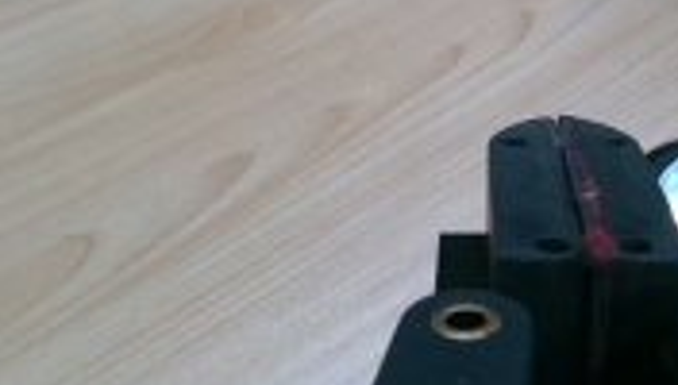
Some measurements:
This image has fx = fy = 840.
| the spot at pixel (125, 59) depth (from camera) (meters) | 0.296 |
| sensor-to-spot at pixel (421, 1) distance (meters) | 0.309 |
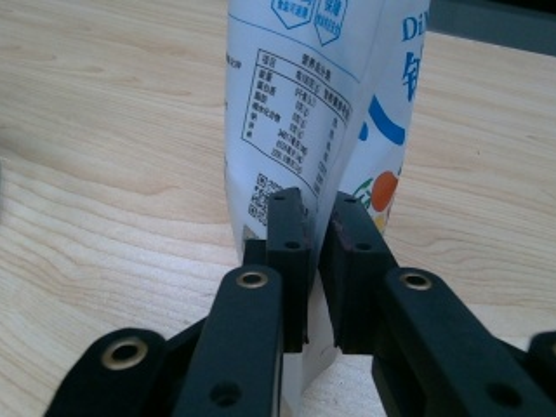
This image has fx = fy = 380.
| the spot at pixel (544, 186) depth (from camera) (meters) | 0.239 |
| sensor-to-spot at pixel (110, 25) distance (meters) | 0.379 |
